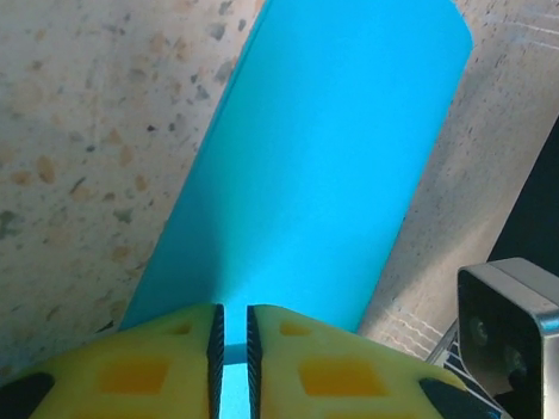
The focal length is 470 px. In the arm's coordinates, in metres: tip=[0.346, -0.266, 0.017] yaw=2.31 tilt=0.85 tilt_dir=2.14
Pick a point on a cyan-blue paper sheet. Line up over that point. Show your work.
Cyan-blue paper sheet: at (291, 208)
Spot straight below the gripper: (215, 310)
Gap right in the image ≈ 0.025 m
Gap up in the image ≈ 0.012 m
Image right, in the arm's axes = (cos(yaw), sin(yaw)) = (cos(2.31), sin(2.31)) = (-0.674, 0.739)
Image up, in the arm's axes = (-sin(yaw), cos(yaw)) = (-0.739, -0.674)
Move = gap right × image right + gap up × image up = 0.025 × (-0.674, 0.739) + 0.012 × (-0.739, -0.674) = (-0.026, 0.010) m
Target = tip + move = (0.346, -0.266) + (-0.026, 0.010) = (0.320, -0.256) m
Distance to move = √((-0.026)² + 0.010²) = 0.028 m
Already lined up (within 0.02 m)? 0.028 ≥ 0.02, so no
